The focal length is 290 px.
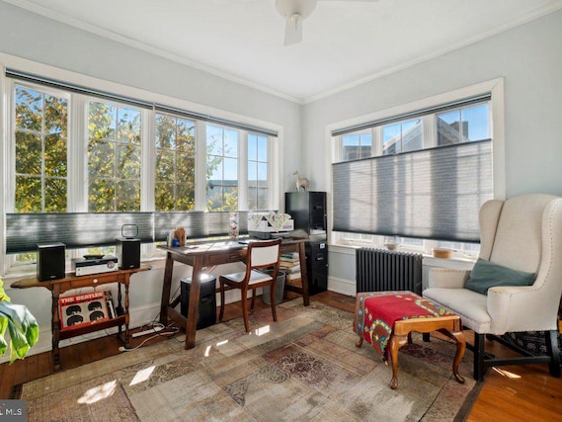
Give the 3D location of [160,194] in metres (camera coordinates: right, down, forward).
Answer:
(-1.25, -0.17, 3.02)

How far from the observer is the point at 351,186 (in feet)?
12.6

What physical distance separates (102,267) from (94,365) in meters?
0.71

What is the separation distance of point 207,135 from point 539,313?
11.0ft

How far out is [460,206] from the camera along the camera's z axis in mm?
2920

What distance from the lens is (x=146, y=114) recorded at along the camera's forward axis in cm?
293

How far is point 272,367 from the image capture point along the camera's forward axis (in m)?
2.15

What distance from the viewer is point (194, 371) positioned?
208 centimetres

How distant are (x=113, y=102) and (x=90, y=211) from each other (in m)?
1.03

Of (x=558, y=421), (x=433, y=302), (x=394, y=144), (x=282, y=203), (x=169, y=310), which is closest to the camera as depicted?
(x=558, y=421)

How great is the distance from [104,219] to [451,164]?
11.0 feet

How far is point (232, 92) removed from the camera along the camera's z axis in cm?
360

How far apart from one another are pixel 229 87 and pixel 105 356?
3.03 meters

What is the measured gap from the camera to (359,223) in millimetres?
3773

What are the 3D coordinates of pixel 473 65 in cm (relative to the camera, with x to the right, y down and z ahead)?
(183, -138, 286)

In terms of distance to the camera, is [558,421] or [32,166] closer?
[558,421]

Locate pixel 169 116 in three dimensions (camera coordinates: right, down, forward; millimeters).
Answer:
(-1193, -1011, 3112)

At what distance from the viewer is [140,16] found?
2.42m

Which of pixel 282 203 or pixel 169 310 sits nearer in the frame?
pixel 169 310

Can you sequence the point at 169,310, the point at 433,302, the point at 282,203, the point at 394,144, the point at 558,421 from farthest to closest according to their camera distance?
1. the point at 282,203
2. the point at 394,144
3. the point at 169,310
4. the point at 433,302
5. the point at 558,421

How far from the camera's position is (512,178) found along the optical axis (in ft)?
8.64

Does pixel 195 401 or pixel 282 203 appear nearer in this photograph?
pixel 195 401

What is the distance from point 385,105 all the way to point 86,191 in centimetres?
328
